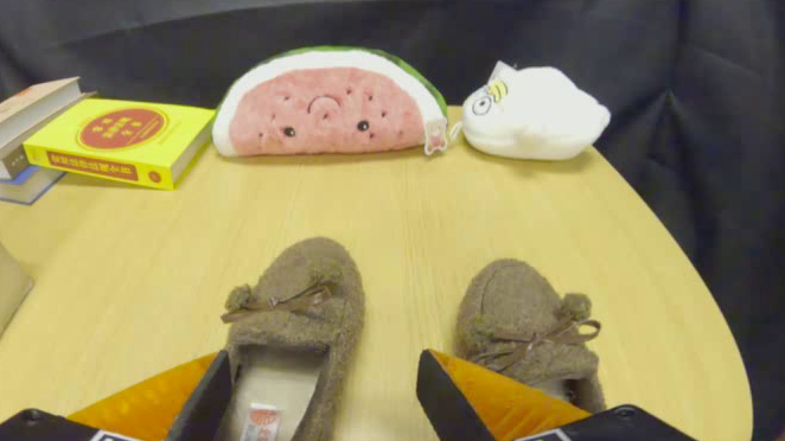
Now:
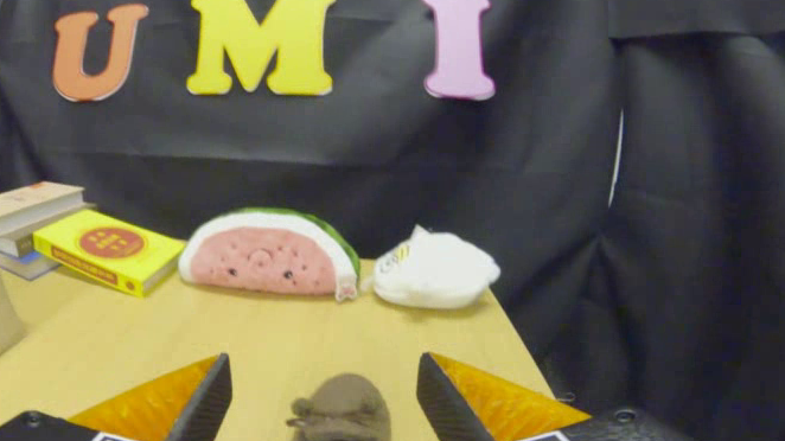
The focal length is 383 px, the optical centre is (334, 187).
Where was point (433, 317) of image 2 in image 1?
[542, 170]
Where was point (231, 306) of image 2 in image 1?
[291, 180]
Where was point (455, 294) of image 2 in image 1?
[571, 140]
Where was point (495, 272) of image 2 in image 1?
[605, 115]
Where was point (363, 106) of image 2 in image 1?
out of view
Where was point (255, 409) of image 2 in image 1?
[381, 322]
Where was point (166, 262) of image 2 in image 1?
[196, 136]
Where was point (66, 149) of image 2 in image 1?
[53, 44]
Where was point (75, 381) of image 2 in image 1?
[107, 339]
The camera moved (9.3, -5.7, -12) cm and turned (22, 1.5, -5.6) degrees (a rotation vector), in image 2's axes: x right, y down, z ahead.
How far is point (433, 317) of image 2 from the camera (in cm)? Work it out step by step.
In image 1: (542, 170)
Lens distortion: too large to triangulate
Depth ≈ 51.7 cm
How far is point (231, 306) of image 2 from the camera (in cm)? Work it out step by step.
In image 1: (291, 180)
Lens distortion: too large to triangulate
Depth ≈ 52.3 cm
